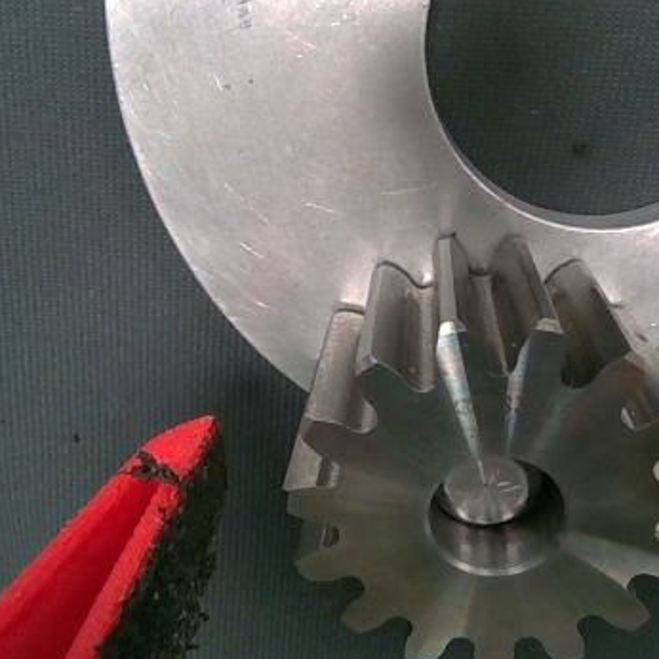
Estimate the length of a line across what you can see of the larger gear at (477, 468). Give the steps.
Actual size ≈ 4.8 cm
Edge pixels: (366, 315), (585, 617)
Apparent size = √((585 - 366)² + (617 - 315)²) = 373 px
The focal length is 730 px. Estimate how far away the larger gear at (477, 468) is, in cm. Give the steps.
Distance from the camera = focal length · actual size / apparent size = 730 · 4.8 / 373 = 9.4 cm
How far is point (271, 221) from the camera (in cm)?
10.4
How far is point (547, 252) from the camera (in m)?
0.105
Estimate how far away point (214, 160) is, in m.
0.101
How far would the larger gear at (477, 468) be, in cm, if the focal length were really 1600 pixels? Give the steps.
Distance from the camera = focal length · actual size / apparent size = 1600 · 4.8 / 373 = 20.6 cm
